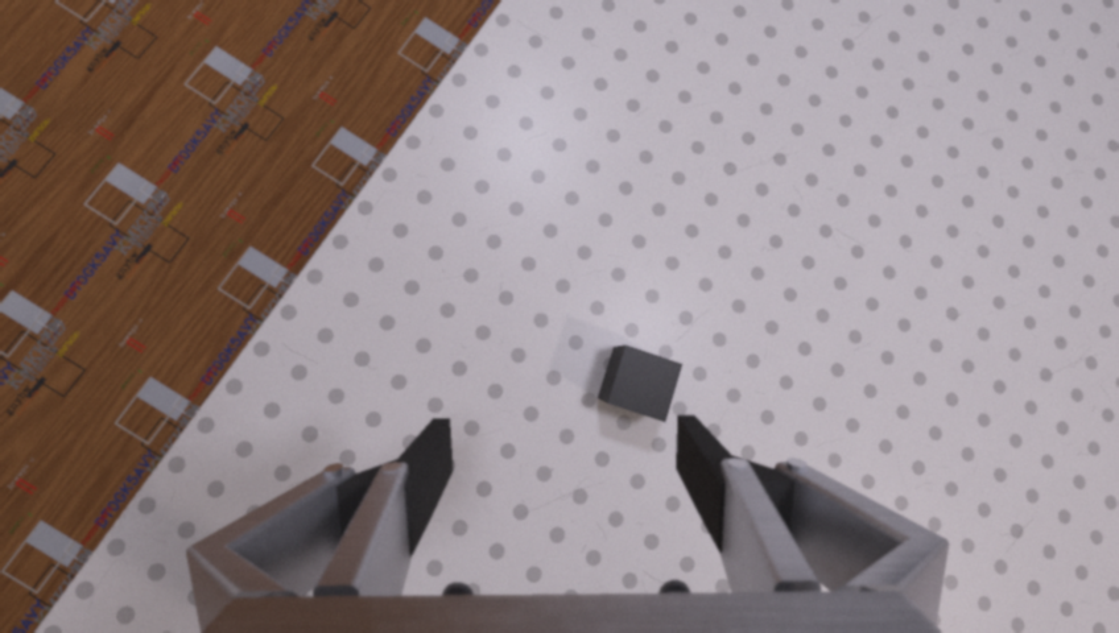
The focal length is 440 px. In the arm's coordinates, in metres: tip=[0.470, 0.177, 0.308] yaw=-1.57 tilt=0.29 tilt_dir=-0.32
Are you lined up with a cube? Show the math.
Cube: at (640, 381)
Where the gripper would land: (539, 393)
Offset right in the picture ~ 0.077 m
Offset up in the picture ~ 0.011 m
Picture right, in the arm's axes = (cos(yaw), sin(yaw)) = (cos(-1.57), sin(-1.57)) = (0.001, -1.000)
Picture up, in the arm's axes = (-sin(yaw), cos(yaw)) = (1.000, 0.001)
Move = offset right * picture right + offset up * picture up = 0.077 * (0.001, -1.000) + 0.011 * (1.000, 0.001) = (0.011, -0.077) m
Goal = tip + move = (0.470, 0.177) + (0.011, -0.077) = (0.481, 0.100) m
Length of the move = sqrt(0.011**2 + (-0.077)**2) = 0.078 m
Lined up (within 0.02 m)? 0.078 >= 0.02, so no
